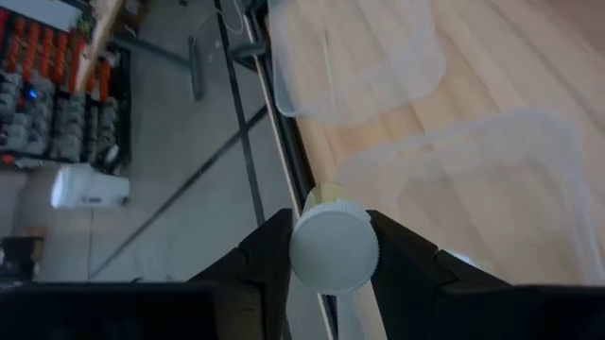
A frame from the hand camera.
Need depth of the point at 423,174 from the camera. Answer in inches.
10.2 in.
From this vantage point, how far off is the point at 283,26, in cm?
43.8 cm.
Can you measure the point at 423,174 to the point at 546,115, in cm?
9.3 cm.
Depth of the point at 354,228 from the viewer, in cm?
8.8 cm.
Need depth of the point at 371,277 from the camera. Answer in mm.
94 mm.
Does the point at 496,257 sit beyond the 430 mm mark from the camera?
Nope.
